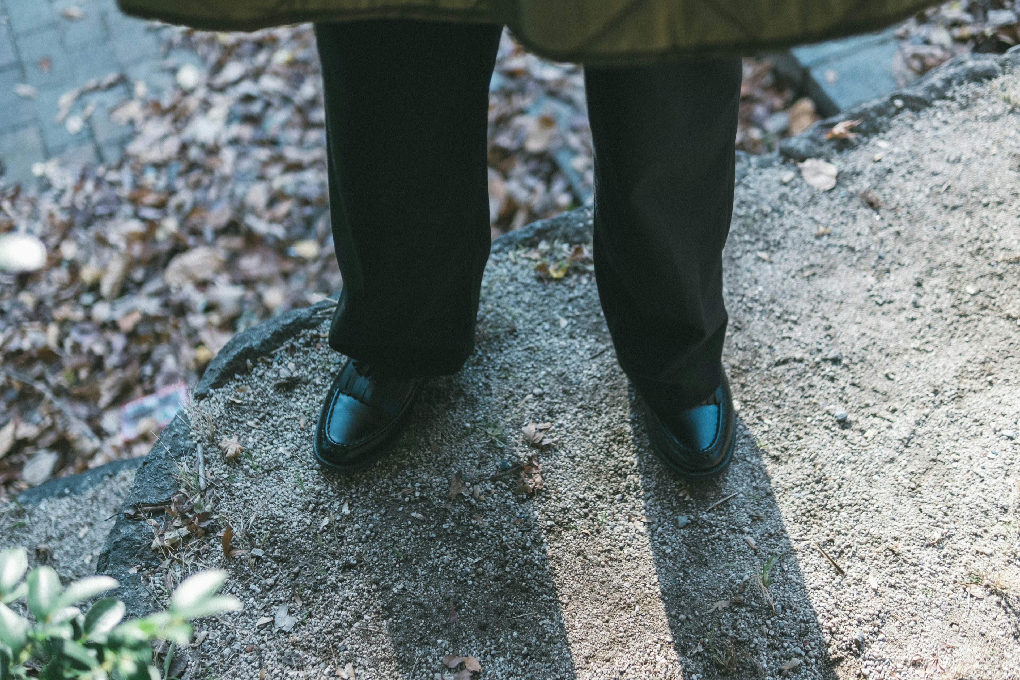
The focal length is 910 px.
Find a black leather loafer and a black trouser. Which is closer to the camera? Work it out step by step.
Black leather loafer: at (362, 417), depth: about 101.3 cm
Black trouser: at (448, 200), depth: about 86.2 cm
Compare the depths: 86.2 < 101.3
Closer: black trouser
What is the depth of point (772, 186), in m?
1.301
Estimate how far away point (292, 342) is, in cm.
115.6
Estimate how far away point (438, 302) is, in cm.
92.8
